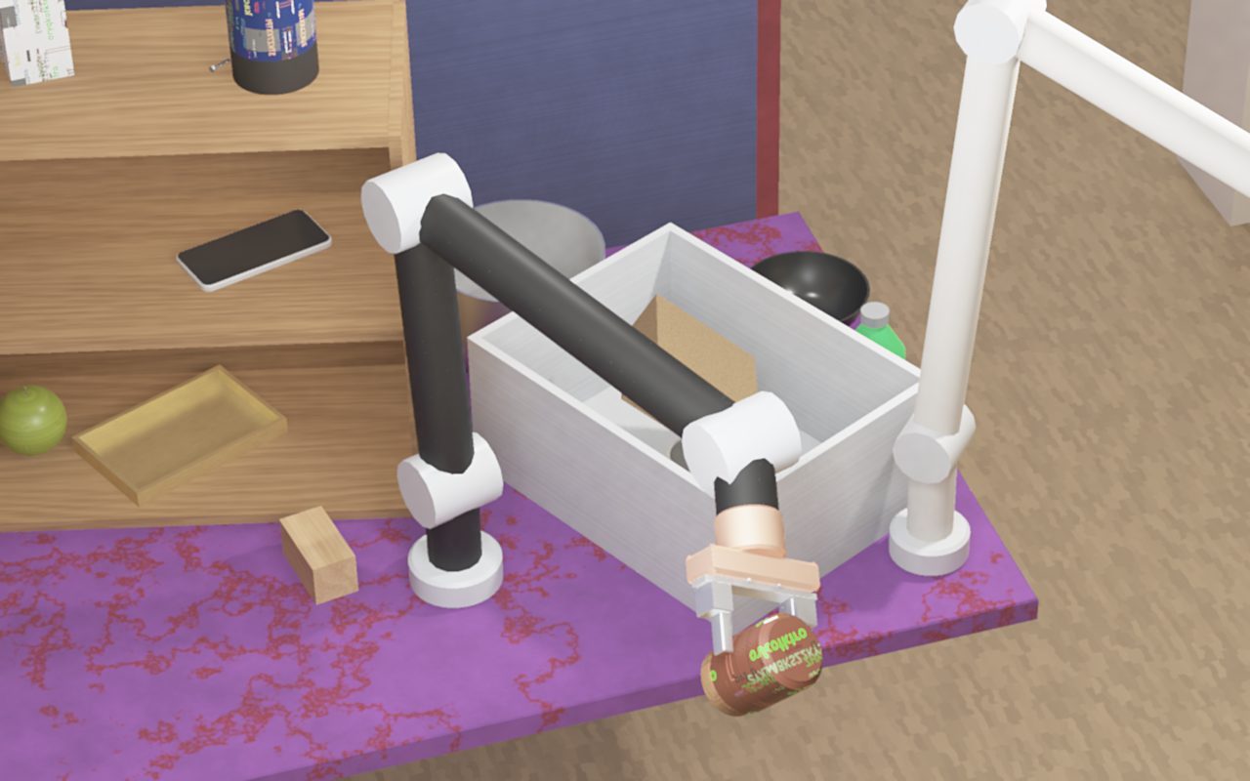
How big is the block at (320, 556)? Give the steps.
Real span ≈ 10.3 cm
Opposite edges: (293, 515), (345, 594)
Span in pixels = √((345 - 293)² + (594 - 515)²) = 95 px
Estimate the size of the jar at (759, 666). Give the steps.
Real span ≈ 11.4 cm
Opposite edges: (706, 693), (817, 638)
Span in pixels = √((817 - 706)² + (693 - 638)²) = 124 px
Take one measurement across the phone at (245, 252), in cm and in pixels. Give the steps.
Real span ≈ 15.5 cm
Opposite edges: (187, 274), (319, 226)
Span in pixels = √((319 - 187)² + (274 - 226)²) = 140 px
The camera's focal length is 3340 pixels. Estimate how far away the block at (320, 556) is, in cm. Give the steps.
Distance = focal length · real span / span in pixels = 3340 · 10.3 / 95 = 362.1 cm
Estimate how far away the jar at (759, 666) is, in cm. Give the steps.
Distance = focal length · real span / span in pixels = 3340 · 11.4 / 124 = 307.1 cm
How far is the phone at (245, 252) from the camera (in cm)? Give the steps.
Distance = focal length · real span / span in pixels = 3340 · 15.5 / 140 = 369.8 cm
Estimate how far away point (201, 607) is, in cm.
347.2
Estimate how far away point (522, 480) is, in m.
3.595
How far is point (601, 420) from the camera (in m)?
3.433
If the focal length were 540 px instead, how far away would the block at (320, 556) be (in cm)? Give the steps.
Distance = focal length · real span / span in pixels = 540 · 10.3 / 95 = 58.5 cm
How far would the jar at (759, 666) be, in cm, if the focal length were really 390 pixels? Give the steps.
Distance = focal length · real span / span in pixels = 390 · 11.4 / 124 = 35.9 cm
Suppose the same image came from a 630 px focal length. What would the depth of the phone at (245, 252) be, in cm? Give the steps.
Distance = focal length · real span / span in pixels = 630 · 15.5 / 140 = 69.8 cm
